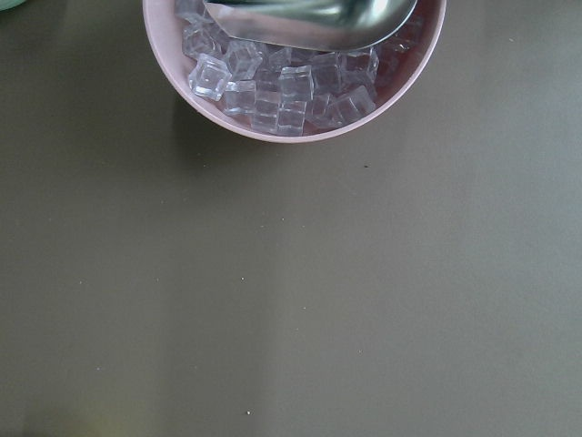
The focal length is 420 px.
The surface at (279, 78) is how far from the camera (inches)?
roughly 12.4 inches
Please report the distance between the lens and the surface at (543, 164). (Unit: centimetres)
roughly 35.5 centimetres
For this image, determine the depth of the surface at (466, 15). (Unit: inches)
roughly 14.3 inches
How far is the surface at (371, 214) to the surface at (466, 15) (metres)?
roughly 0.191 metres
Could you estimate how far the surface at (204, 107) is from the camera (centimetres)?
roughly 28.8 centimetres
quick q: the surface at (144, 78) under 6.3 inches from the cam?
no
